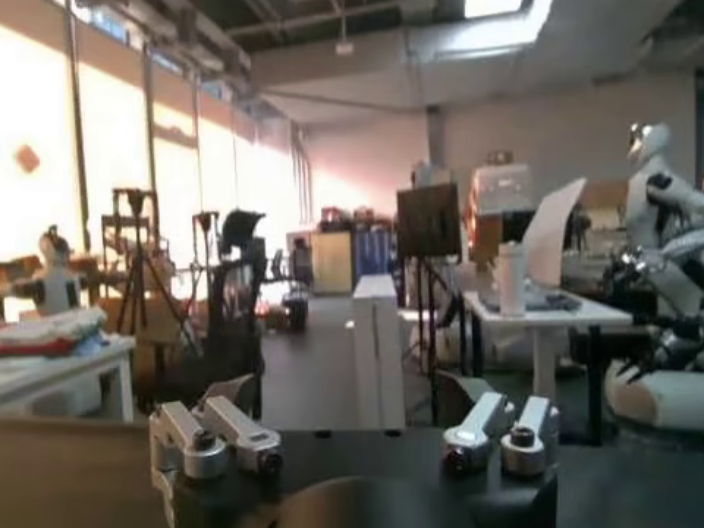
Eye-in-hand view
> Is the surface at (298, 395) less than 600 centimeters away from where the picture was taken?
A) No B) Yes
B)
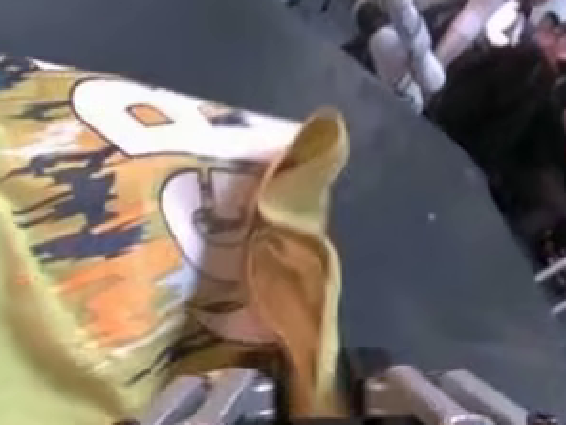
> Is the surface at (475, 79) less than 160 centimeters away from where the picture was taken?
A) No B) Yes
A)
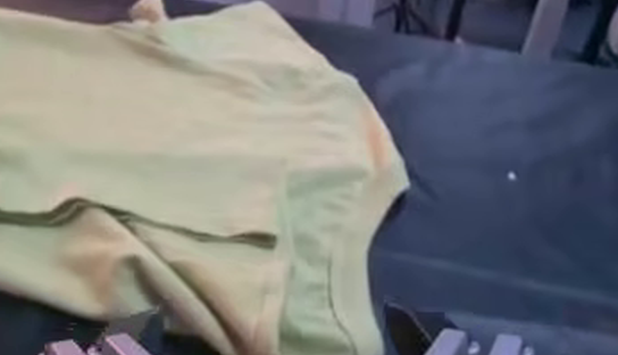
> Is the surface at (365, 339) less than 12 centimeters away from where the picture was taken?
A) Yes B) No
B)
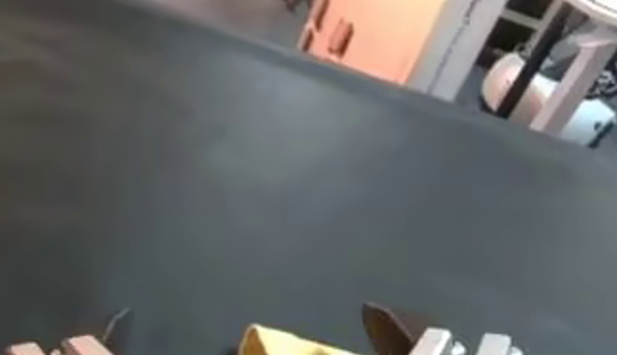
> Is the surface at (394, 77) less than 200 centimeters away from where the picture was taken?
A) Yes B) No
A)
